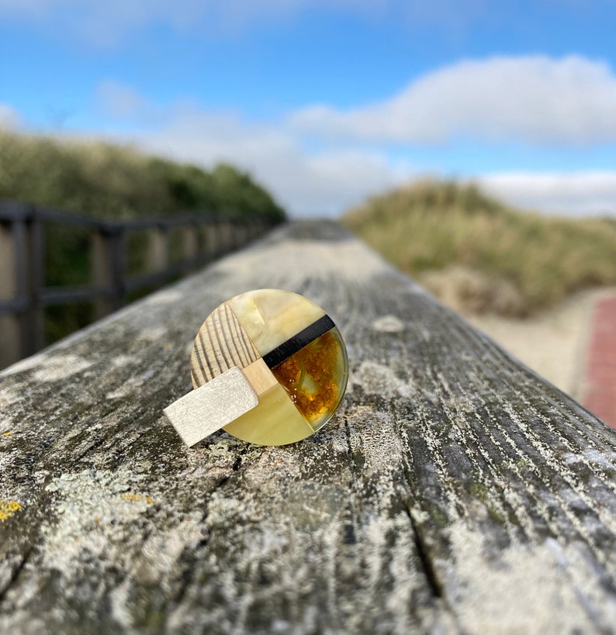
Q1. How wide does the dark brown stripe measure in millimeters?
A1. Just about 4 millimetres.

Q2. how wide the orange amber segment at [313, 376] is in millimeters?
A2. roughly 18 millimetres

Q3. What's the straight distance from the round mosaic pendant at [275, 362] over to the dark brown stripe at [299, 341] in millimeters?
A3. About 8 millimetres, straight-line.

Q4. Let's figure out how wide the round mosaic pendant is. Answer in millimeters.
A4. Maybe 40 millimetres.

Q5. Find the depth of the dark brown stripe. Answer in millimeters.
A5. I'd say 200 millimetres.

